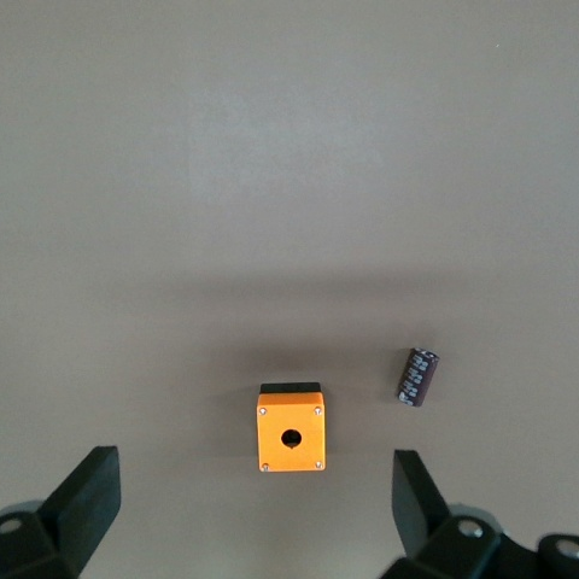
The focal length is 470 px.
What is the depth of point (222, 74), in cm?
48.8
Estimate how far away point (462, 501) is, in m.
0.584
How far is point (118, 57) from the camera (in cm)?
48.5
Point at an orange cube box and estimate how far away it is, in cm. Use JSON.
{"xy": [290, 409], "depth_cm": 49.6}
